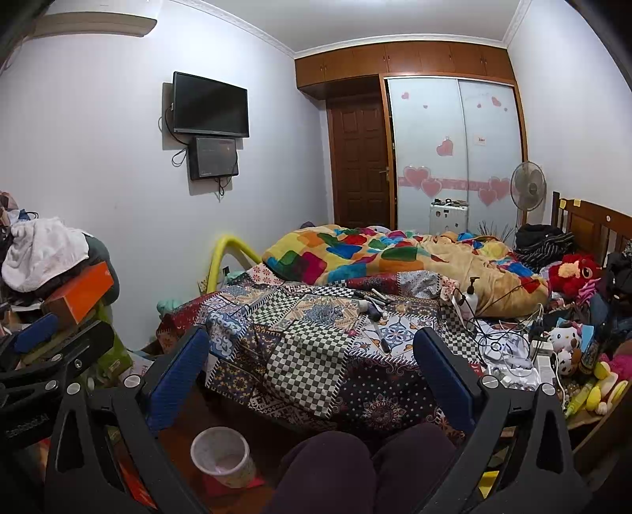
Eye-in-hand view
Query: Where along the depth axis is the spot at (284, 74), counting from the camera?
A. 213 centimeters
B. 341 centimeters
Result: A. 213 centimeters
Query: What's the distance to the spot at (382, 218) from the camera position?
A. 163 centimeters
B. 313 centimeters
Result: B. 313 centimeters
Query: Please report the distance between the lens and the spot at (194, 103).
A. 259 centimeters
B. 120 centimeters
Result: B. 120 centimeters
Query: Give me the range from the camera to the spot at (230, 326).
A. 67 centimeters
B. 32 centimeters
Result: A. 67 centimeters
